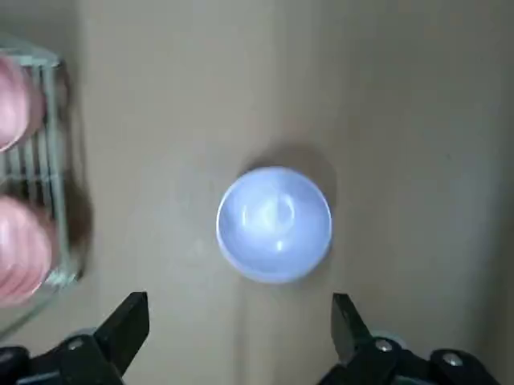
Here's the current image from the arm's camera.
Operator: Estimate the camera's range to the purple bowl at (x=275, y=223). Reply in plain English.
Robot: The image puts the purple bowl at (x=275, y=223) at a depth of 16.4 inches.
Operator: Is the purple bowl at (x=275, y=223) sitting left or right of the fingertips? Reply in plain English.
Robot: The side of the gripper that the purple bowl at (x=275, y=223) is on is the right.
